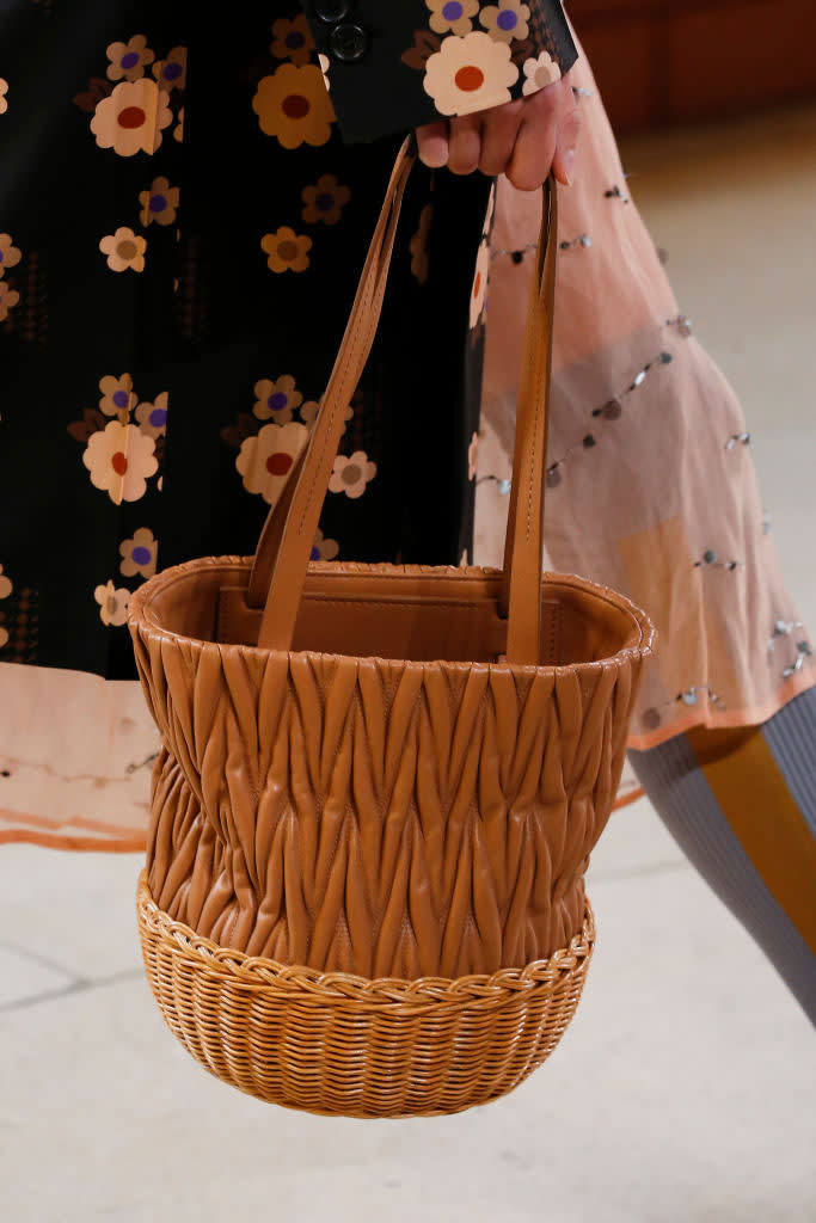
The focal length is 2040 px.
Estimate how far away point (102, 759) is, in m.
1.309
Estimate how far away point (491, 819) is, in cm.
102.4
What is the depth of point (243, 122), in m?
1.142
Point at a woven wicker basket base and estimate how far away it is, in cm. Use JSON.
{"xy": [357, 1022], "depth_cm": 103.8}
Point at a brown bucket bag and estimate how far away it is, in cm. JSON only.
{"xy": [379, 787], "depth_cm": 101.8}
